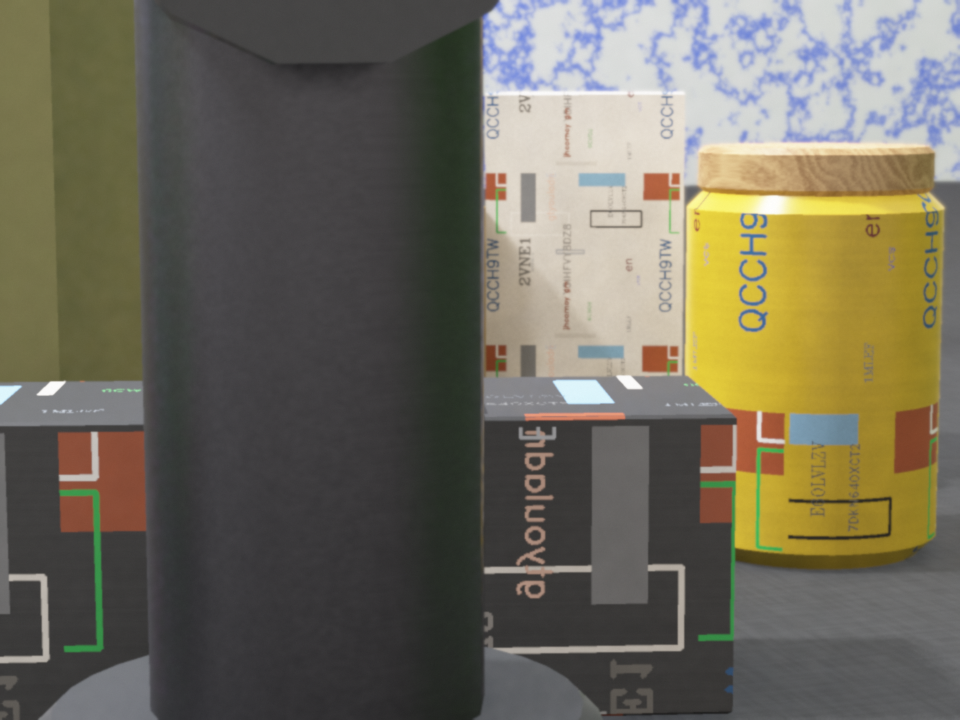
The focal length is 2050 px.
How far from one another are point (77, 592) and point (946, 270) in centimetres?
136.6

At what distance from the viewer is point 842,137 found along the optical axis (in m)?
3.487

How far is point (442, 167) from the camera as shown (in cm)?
35.6

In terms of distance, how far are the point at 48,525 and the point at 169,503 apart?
0.126m

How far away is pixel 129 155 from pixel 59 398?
0.496 feet

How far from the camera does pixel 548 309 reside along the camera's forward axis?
30.52 inches

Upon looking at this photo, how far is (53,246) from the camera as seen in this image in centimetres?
57.1

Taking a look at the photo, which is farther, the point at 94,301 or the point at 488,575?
the point at 94,301

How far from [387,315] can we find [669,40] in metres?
3.080

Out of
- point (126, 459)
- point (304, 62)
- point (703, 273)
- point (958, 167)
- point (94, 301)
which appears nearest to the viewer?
point (304, 62)

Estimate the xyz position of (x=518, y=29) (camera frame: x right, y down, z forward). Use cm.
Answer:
(6.2, -53.1, 329.1)

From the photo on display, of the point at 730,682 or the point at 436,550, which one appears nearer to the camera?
the point at 436,550

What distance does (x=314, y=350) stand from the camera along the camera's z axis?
35.0 cm

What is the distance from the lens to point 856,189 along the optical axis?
63.2 cm

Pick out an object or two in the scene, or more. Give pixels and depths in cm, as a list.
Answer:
- jar (821, 344): 63.4 cm

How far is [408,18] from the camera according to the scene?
1.088ft

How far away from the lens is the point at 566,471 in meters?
0.487

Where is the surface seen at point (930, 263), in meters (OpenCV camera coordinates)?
(0.142, -0.030, 0.647)
